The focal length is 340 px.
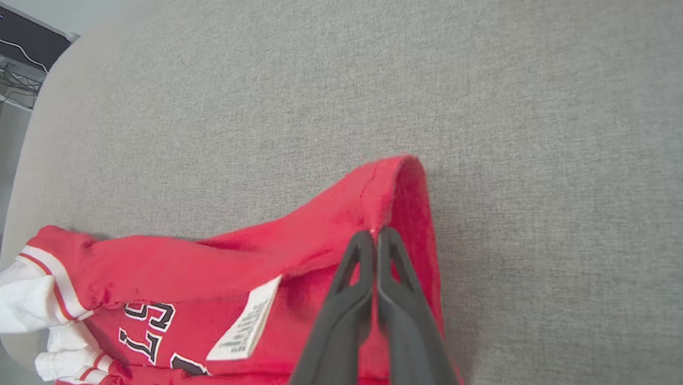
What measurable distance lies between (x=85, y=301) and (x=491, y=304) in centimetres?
28.2

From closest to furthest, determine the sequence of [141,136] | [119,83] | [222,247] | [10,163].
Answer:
[222,247] < [141,136] < [119,83] < [10,163]

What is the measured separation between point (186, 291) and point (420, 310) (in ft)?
0.607

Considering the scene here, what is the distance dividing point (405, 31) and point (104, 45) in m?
0.416

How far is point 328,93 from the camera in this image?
212mm

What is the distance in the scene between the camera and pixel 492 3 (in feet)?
0.550

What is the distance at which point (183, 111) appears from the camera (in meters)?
0.303

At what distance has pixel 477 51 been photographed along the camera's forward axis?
166 millimetres

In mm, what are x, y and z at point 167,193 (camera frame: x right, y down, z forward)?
(-139, 2, 287)

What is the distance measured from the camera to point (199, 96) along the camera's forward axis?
0.966ft

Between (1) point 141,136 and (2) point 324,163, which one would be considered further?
(1) point 141,136

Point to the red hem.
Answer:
(406,187)

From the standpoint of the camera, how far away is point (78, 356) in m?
0.281

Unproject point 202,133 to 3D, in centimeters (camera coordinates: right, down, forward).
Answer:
(-10.8, -4.6, 27.9)

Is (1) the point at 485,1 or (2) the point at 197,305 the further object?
(2) the point at 197,305

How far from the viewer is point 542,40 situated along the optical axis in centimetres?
15.1

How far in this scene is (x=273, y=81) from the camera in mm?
244

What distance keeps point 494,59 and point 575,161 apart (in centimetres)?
6.2
